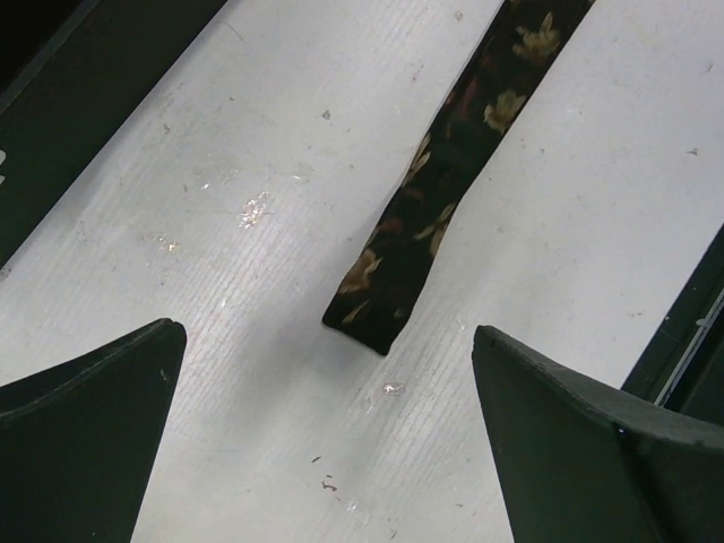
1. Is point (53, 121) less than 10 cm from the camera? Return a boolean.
false
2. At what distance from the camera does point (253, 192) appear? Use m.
0.263 m
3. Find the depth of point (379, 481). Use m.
0.264 m
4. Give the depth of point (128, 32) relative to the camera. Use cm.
21.0 cm
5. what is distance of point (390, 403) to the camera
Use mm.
266 mm
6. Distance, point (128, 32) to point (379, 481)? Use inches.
9.9 in
